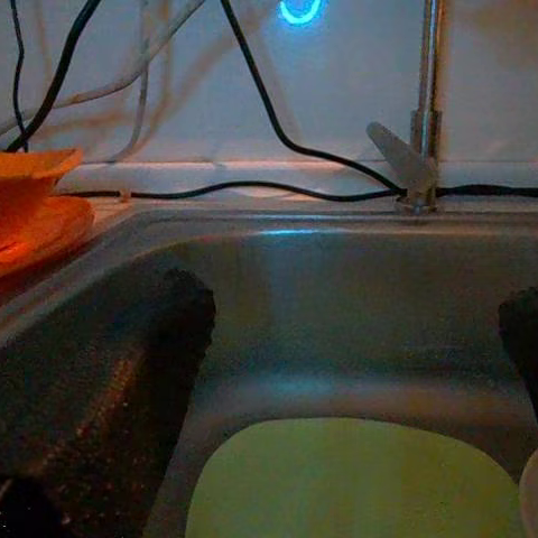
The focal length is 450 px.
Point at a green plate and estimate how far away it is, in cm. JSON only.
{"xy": [352, 483], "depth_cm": 32.0}
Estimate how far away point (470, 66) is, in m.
0.415
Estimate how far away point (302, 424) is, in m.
0.375
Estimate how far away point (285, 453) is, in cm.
34.5
